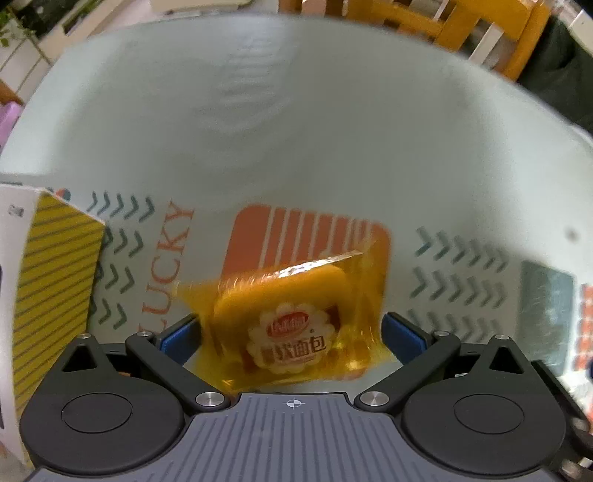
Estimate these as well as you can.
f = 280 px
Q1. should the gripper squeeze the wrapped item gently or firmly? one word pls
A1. Gently

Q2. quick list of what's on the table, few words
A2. yellow-wrapped bread packet, white and yellow striped box

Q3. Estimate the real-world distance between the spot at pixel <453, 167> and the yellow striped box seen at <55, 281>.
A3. A string stretched from the spot at pixel <453, 167> to the yellow striped box seen at <55, 281> would measure 0.290 m.

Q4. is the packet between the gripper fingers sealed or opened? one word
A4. Sealed

